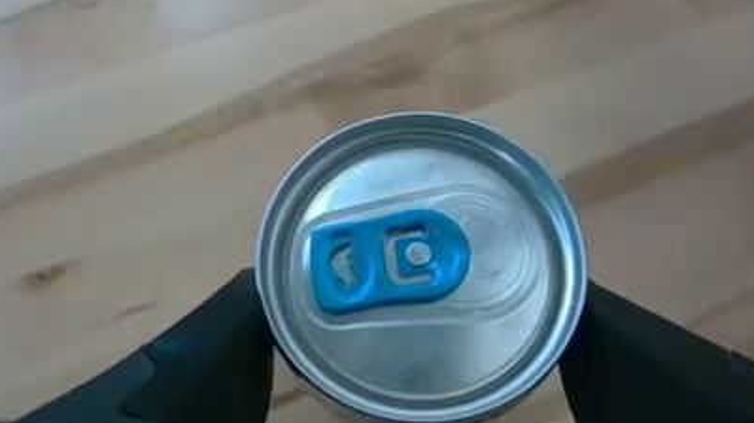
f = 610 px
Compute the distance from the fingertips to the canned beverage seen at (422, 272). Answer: The Euclidean distance from the gripper fingertips to the canned beverage seen at (422, 272) is 1.5 cm.
